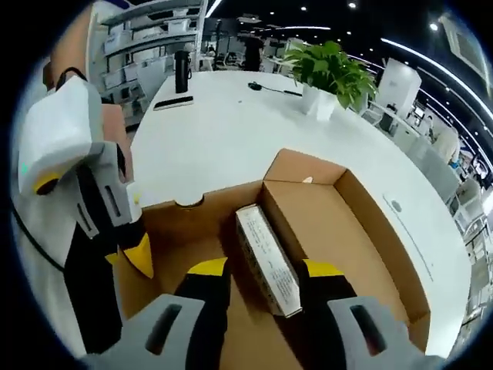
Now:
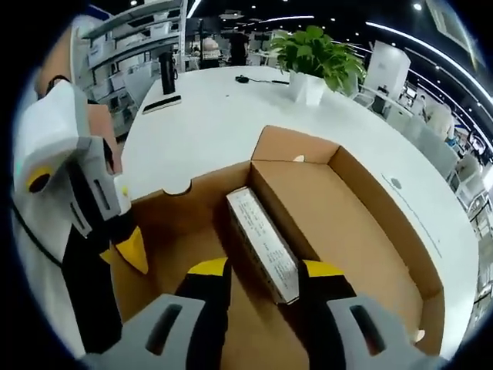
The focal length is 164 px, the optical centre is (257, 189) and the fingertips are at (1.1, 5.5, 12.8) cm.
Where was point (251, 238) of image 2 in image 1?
[256, 254]
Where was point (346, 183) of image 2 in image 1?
[348, 206]
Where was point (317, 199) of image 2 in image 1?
[322, 222]
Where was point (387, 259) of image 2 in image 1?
[381, 281]
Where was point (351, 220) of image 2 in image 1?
[350, 243]
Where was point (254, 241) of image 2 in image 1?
[259, 258]
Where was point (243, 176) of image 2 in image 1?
[254, 194]
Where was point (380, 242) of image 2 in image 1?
[375, 264]
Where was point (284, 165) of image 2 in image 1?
[294, 186]
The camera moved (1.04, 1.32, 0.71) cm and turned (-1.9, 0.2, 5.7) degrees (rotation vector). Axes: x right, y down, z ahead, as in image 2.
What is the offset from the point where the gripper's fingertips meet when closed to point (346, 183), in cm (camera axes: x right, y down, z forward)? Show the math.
In image 1: (348, 206)
Lens distortion: too large to triangulate
Estimated depth ≈ 22.3 cm
Right of the camera ≈ 13.5 cm
Down from the camera ≈ -0.9 cm
Offset = (right, down, depth) - fingertips = (13.5, -0.9, 22.3) - (1.1, 5.5, 12.8) = (12.4, -6.4, 9.5) cm
Is that point where the fingertips would close? no
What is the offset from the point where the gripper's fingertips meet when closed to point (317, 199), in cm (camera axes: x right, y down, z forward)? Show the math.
In image 1: (322, 222)
Lens distortion: too large to triangulate
Estimated depth ≈ 15.7 cm
Right of the camera ≈ 6.1 cm
Down from the camera ≈ 1.0 cm
Offset = (right, down, depth) - fingertips = (6.1, 1.0, 15.7) - (1.1, 5.5, 12.8) = (5.0, -4.5, 2.9) cm
Is that point where the fingertips would close? no
